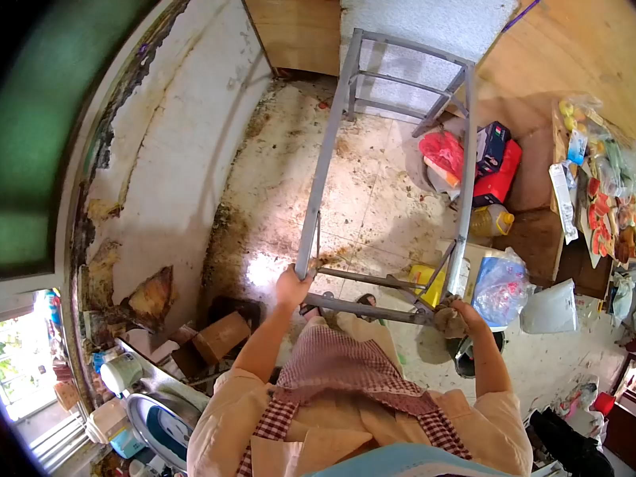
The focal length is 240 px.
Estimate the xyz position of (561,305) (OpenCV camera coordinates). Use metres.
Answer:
(1.414, 0.392, 0.842)

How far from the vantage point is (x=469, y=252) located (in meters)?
0.864

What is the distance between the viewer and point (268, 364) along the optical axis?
0.409 metres

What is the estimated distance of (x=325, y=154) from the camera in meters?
0.574

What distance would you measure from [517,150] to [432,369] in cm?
139.6

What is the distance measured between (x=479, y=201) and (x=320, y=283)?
38.09 inches

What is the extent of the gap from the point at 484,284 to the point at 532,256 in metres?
0.391

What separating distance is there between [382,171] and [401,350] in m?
1.001

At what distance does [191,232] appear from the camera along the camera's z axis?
1.104 metres

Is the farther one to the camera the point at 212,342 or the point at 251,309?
the point at 251,309

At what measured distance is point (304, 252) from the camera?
569 millimetres

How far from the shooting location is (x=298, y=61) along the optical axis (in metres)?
1.141

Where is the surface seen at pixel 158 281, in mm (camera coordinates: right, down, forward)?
(-718, 185, 906)

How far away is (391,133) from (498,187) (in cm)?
66.3

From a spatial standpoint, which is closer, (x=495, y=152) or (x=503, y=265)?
(x=503, y=265)

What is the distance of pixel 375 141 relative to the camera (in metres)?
1.227

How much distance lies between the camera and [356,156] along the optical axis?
124.9 cm

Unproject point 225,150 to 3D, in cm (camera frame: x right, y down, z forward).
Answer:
(-50.5, -47.0, 119.4)

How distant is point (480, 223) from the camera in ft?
4.097

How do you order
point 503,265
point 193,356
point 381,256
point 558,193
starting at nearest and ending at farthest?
1. point 558,193
2. point 503,265
3. point 193,356
4. point 381,256

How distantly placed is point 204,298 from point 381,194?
47.42 inches

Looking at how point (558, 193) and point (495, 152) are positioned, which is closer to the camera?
point (558, 193)

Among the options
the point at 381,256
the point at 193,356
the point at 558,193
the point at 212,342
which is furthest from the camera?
the point at 381,256
